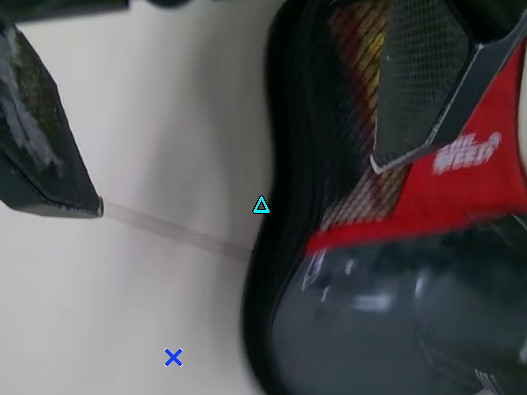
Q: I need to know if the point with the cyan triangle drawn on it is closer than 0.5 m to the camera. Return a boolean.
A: True
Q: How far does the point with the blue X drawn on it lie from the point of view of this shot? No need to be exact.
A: 0.26 m.
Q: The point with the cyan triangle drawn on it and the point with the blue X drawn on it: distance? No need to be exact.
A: 0.11 m.
